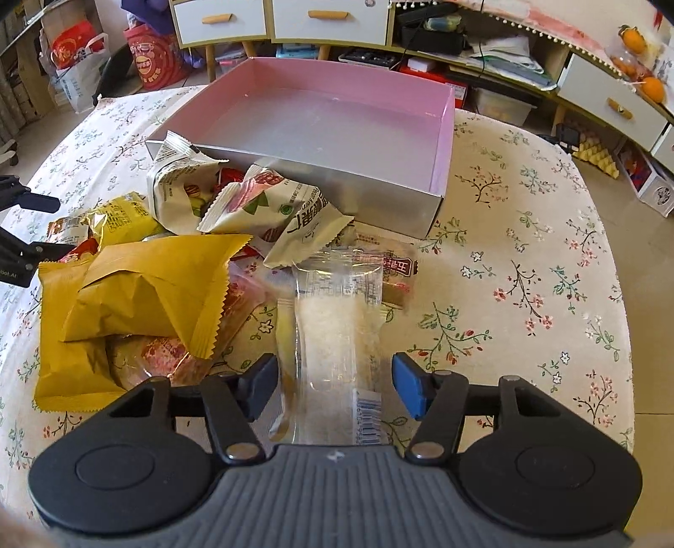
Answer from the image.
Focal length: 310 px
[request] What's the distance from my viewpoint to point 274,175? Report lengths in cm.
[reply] 17.4 cm.
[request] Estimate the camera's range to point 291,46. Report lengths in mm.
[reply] 845 mm.
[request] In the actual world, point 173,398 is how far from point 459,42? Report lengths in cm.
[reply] 103.8 cm.
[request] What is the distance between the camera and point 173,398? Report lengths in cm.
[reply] 7.9 cm.
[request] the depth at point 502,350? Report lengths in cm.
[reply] 18.4 cm.
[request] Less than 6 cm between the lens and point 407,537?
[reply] Yes.
